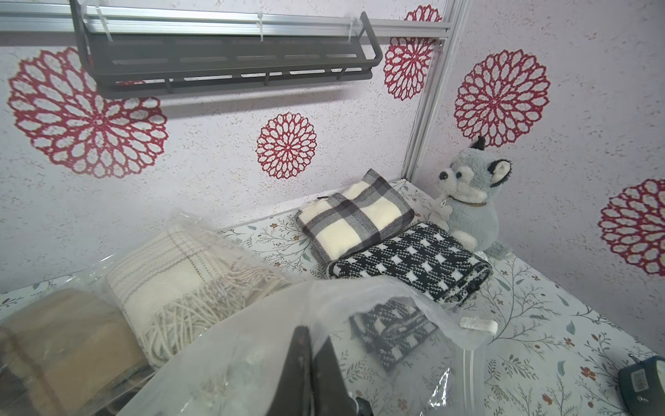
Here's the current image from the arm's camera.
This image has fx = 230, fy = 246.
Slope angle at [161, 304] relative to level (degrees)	6
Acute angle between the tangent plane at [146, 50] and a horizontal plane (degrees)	36
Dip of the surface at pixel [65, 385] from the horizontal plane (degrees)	6
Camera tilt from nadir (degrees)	53
